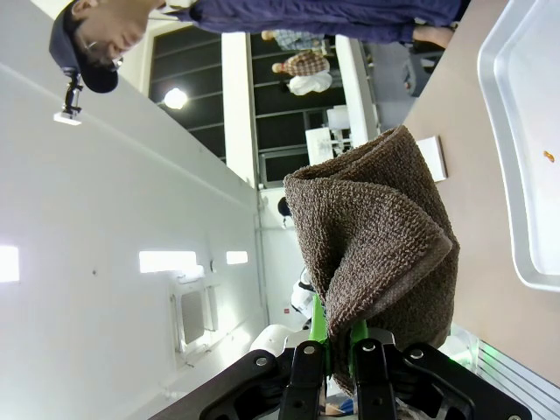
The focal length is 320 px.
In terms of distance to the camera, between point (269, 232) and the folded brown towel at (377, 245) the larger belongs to point (269, 232).
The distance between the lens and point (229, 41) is 6.16 meters.
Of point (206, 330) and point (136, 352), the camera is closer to point (136, 352).
